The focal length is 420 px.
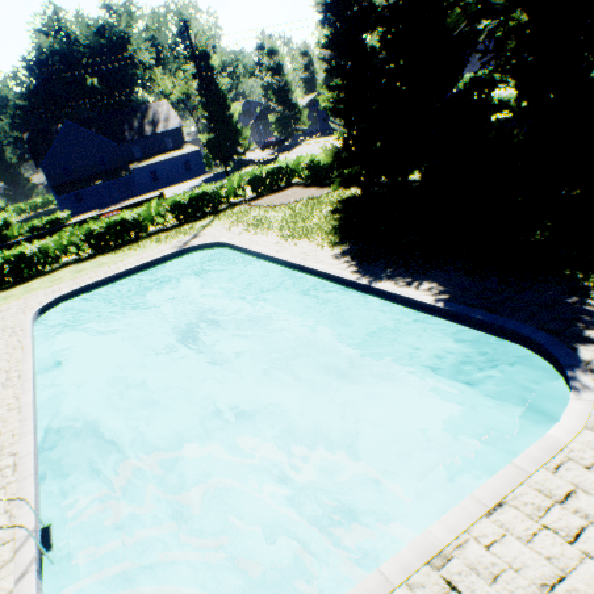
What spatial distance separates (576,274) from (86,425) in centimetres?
1520

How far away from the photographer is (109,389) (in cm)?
1589

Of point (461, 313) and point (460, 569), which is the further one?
point (461, 313)

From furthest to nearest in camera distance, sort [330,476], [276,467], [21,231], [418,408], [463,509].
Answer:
[21,231] > [418,408] > [276,467] > [330,476] > [463,509]

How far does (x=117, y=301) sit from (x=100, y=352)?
3002mm

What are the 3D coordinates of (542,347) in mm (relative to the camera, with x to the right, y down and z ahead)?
(4782, 1026, 8606)

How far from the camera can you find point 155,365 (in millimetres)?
16887

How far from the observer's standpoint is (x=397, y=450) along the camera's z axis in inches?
373

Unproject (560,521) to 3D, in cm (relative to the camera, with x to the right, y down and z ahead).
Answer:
(321, 276, 523)

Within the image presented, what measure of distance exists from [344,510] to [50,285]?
21111 millimetres

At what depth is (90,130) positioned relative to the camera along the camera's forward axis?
56.5 meters

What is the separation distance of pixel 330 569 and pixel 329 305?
9869 millimetres

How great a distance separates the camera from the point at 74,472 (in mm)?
11424

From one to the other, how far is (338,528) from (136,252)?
21.3m

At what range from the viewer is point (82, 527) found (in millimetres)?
8719

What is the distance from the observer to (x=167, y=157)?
59.0 m

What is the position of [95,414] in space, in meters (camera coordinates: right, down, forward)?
(-7.24, 4.22, 14.30)

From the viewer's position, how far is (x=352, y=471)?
9.17 m

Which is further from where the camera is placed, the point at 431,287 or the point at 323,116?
the point at 323,116

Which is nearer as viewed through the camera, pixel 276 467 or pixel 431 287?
pixel 276 467

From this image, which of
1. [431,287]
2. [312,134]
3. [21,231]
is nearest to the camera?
[431,287]

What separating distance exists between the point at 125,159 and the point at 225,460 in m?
59.6

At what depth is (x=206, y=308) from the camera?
871 inches
